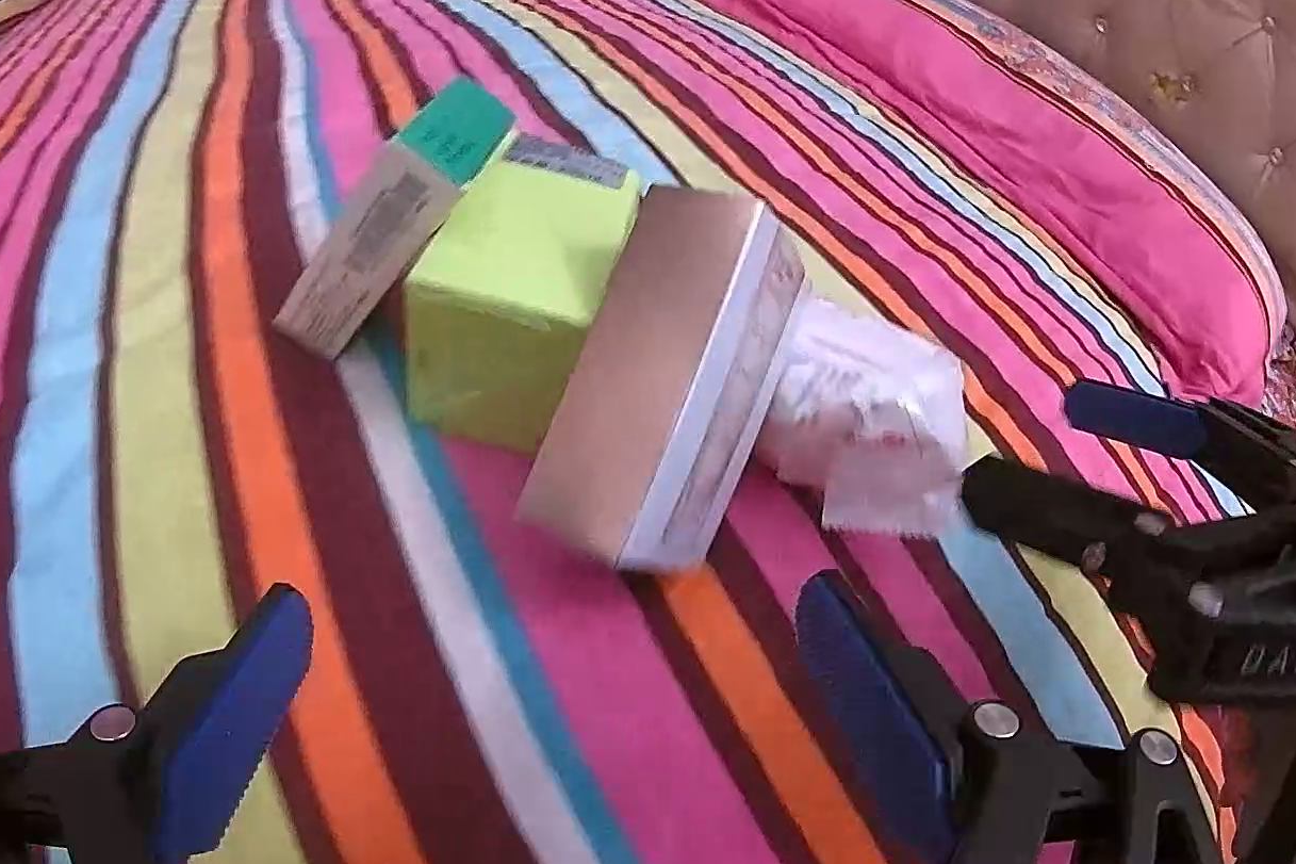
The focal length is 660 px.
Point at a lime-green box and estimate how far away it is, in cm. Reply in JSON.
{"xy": [511, 303], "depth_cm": 15.6}
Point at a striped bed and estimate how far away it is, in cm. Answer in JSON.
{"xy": [21, 473], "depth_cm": 15.8}
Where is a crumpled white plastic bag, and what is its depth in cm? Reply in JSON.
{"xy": [863, 398], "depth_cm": 15.8}
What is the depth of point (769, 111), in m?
0.43
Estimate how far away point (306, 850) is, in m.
0.12
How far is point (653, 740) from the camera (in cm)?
14.4
